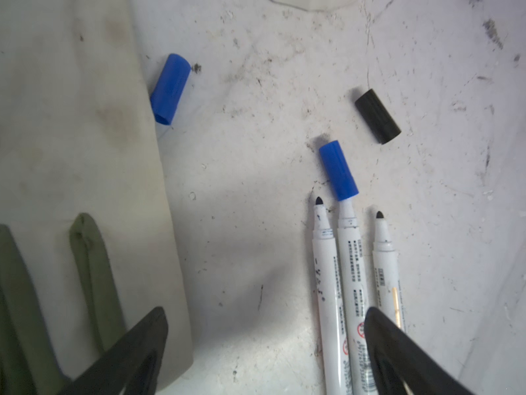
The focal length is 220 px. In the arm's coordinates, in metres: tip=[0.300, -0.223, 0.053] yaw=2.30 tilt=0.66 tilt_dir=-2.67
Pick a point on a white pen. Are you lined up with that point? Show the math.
White pen: at (325, 249)
Where the gripper would land if lowered straight down: (254, 300)
Error right in the picture ≈ 0.039 m
Error up in the picture ≈ 0.027 m
Picture right, in the arm's axes = (cos(yaw), sin(yaw)) = (cos(2.30), sin(2.30)) = (-0.666, 0.746)
Picture up, in the arm's axes = (-sin(yaw), cos(yaw)) = (-0.746, -0.666)
Move = error right × picture right + error up × picture up = 0.039 × (-0.666, 0.746) + 0.027 × (-0.746, -0.666) = (-0.046, 0.011) m
Target = tip + move = (0.300, -0.223) + (-0.046, 0.011) = (0.254, -0.212) m
Length of the move = √((-0.046)² + 0.011²) = 0.047 m
Lined up (within 0.02 m)? 0.047 ≥ 0.02, so no
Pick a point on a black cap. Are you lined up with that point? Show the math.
Black cap: at (382, 125)
Where the gripper would land if lowered straight down: (254, 300)
Error right in the picture ≈ 0.082 m
Error up in the picture ≈ 0.101 m
Picture right, in the arm's axes = (cos(yaw), sin(yaw)) = (cos(2.30), sin(2.30)) = (-0.666, 0.746)
Picture up, in the arm's axes = (-sin(yaw), cos(yaw)) = (-0.746, -0.666)
Move = error right × picture right + error up × picture up = 0.082 × (-0.666, 0.746) + 0.101 × (-0.746, -0.666) = (-0.130, -0.006) m
Target = tip + move = (0.300, -0.223) + (-0.130, -0.006) = (0.170, -0.229) m
Length of the move = √((-0.130)² + (-0.006)²) = 0.130 m
Lined up (within 0.02 m)? 0.130 ≥ 0.02, so no
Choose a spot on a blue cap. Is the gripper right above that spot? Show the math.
Blue cap: at (343, 183)
Where the gripper would land if lowered straight down: (254, 300)
Error right in the picture ≈ 0.052 m
Error up in the picture ≈ 0.064 m
Picture right, in the arm's axes = (cos(yaw), sin(yaw)) = (cos(2.30), sin(2.30)) = (-0.666, 0.746)
Picture up, in the arm's axes = (-sin(yaw), cos(yaw)) = (-0.746, -0.666)
Move = error right × picture right + error up × picture up = 0.052 × (-0.666, 0.746) + 0.064 × (-0.746, -0.666) = (-0.082, -0.004) m
Target = tip + move = (0.300, -0.223) + (-0.082, -0.004) = (0.218, -0.227) m
Length of the move = √((-0.082)² + (-0.004)²) = 0.082 m
Lined up (within 0.02 m)? 0.082 ≥ 0.02, so no
